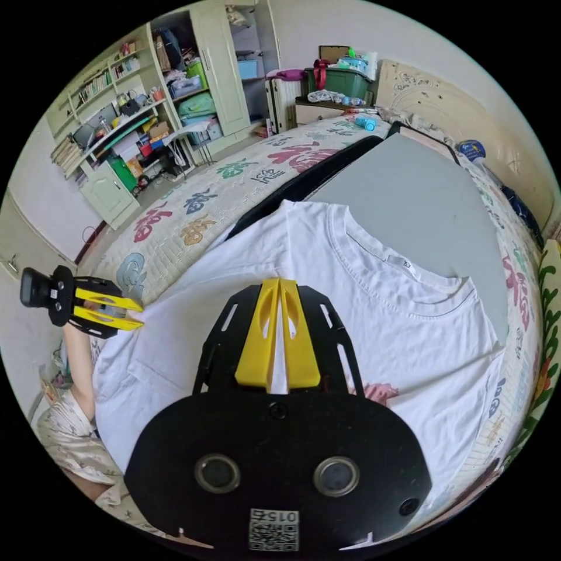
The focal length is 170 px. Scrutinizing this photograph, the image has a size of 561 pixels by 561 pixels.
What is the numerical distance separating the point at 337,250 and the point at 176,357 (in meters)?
0.33

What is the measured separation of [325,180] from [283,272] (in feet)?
1.02

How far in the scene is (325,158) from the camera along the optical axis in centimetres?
46.0

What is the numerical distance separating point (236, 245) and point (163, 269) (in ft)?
0.63

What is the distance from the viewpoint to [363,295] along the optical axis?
24.8cm

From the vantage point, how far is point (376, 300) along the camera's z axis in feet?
0.79

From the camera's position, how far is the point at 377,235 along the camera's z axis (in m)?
0.29

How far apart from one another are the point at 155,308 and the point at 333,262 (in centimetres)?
34.5

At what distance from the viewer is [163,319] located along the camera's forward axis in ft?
0.83

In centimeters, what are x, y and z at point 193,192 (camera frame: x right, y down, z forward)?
(-29.2, -32.0, 47.7)

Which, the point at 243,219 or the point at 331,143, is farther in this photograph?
the point at 331,143

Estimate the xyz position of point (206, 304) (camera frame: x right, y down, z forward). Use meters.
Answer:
(-0.122, 0.032, 0.266)

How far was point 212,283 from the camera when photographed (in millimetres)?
290

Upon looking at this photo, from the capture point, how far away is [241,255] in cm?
31.0

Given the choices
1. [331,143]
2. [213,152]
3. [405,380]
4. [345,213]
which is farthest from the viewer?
[213,152]

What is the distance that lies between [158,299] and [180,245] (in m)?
0.15

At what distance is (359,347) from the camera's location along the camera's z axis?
214 millimetres

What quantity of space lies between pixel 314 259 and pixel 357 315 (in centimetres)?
12.1

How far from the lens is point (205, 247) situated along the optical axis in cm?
33.7

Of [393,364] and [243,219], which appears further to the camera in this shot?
[243,219]

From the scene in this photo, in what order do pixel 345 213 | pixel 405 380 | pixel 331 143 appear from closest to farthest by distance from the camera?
pixel 405 380, pixel 345 213, pixel 331 143

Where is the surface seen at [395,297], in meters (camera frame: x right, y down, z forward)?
(0.199, 0.020, 0.239)
